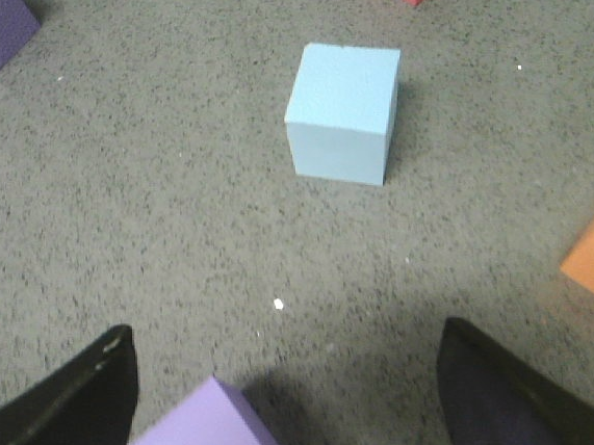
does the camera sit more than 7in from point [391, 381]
Yes
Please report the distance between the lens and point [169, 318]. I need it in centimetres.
About 31.9cm
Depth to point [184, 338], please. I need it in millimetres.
About 312mm
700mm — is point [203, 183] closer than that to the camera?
Yes
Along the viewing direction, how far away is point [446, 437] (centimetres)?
About 27.4cm
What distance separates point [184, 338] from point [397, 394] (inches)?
About 5.1in
